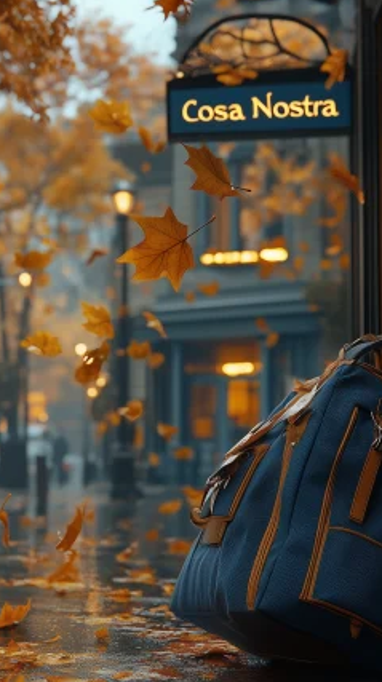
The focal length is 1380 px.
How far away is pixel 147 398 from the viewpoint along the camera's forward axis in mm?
37092

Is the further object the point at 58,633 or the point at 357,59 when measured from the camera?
the point at 357,59

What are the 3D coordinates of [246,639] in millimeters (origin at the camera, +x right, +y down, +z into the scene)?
(193, 1033, 4814)

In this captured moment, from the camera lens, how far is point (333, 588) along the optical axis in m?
4.44

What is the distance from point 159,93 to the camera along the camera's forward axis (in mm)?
30465

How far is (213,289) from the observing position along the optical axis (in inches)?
640

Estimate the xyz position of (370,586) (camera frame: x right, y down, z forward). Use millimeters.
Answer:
(577, 794, 4503)

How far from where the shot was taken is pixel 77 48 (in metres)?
27.2

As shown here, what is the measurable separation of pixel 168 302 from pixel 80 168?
429 cm

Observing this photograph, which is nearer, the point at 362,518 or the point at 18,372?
the point at 362,518

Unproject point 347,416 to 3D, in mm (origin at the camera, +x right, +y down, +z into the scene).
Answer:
(539, 258, 4786)

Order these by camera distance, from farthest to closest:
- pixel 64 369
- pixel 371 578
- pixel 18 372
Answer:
pixel 64 369, pixel 18 372, pixel 371 578

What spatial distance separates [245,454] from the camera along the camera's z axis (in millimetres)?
5093

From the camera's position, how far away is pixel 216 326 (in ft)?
111

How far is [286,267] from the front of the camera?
31.2 meters

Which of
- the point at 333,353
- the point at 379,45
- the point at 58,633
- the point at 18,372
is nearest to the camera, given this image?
the point at 58,633

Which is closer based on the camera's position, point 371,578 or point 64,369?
point 371,578

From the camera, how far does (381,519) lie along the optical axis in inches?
183

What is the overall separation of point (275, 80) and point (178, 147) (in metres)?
21.7

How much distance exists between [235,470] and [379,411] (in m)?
0.60

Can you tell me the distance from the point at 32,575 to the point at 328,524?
5.53 meters

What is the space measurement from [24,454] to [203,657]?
26284 mm

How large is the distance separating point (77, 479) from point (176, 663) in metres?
39.3
